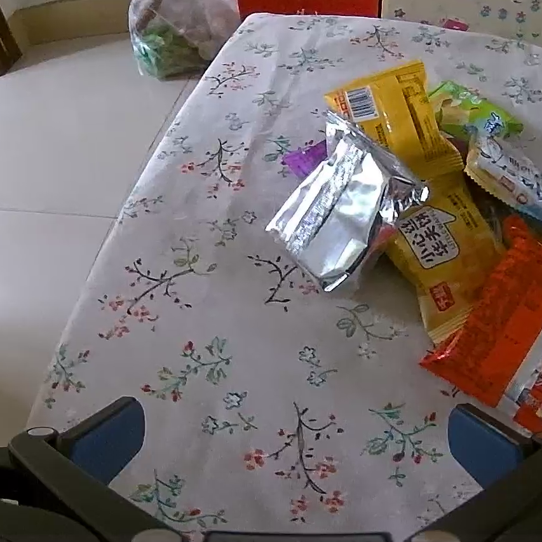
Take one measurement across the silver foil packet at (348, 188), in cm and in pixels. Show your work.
Actual size ≈ 7.7 cm
Edge pixels: (290, 254), (384, 148)
Size in the image = √((384 - 290)² + (254 - 148)²) = 142 px
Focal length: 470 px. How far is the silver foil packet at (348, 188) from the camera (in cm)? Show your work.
Distance = focal length · actual size / size in the image = 470 · 7.7 / 142 = 25.5 cm
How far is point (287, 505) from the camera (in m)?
0.21
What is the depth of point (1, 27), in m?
0.88
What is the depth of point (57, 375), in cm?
25.4
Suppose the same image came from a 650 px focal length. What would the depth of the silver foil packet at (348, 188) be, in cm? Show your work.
Distance = focal length · actual size / size in the image = 650 · 7.7 / 142 = 35.2 cm
